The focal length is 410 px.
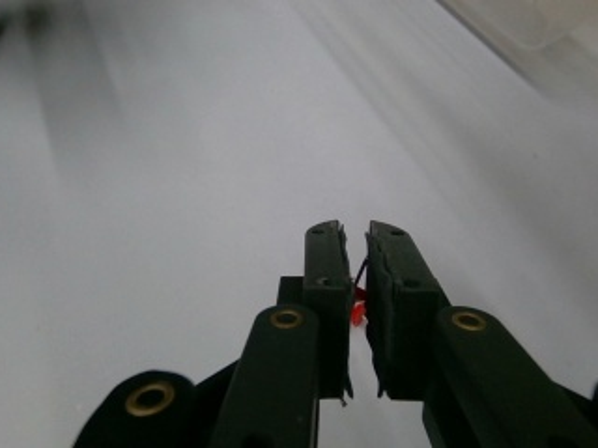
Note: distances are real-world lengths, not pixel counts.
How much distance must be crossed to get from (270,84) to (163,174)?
7.0cm

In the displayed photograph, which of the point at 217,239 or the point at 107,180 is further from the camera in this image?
the point at 107,180

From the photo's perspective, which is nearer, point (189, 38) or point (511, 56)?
point (511, 56)

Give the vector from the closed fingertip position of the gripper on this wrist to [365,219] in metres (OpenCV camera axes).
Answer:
(0.014, -0.008, 0.054)

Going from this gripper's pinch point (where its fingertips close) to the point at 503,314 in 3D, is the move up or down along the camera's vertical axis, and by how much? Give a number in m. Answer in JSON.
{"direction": "down", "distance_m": 0.025}

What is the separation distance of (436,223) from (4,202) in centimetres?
21.3

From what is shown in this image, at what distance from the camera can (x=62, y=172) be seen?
0.213m

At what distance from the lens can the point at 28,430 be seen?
0.160 meters

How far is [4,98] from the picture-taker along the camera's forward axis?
0.248 metres

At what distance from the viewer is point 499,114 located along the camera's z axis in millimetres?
172

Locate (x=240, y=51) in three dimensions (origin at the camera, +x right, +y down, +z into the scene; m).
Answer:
(-0.032, -0.095, 0.223)

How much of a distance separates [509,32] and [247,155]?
0.453 ft

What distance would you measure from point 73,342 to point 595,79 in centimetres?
24.8

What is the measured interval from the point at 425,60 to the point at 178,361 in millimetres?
174

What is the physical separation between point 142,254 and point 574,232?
175 millimetres

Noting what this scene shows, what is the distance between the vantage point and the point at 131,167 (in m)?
0.205

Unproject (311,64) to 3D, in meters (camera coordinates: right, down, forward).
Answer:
(0.006, -0.082, 0.208)

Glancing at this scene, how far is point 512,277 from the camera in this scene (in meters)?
0.144

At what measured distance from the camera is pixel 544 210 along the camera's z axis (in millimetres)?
151

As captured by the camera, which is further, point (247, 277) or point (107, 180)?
point (107, 180)

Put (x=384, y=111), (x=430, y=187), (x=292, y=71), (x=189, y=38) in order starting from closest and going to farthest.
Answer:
(x=430, y=187), (x=384, y=111), (x=292, y=71), (x=189, y=38)

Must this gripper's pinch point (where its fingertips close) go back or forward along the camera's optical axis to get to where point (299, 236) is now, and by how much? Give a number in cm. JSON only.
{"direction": "forward", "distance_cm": 5.7}

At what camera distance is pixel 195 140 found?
0.666ft

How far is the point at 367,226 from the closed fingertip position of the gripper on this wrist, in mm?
54

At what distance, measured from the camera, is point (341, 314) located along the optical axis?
0.071 m

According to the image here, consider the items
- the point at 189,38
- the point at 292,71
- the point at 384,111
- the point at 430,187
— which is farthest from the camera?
the point at 189,38

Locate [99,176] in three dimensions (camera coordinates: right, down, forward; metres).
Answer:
(-0.099, -0.024, 0.207)
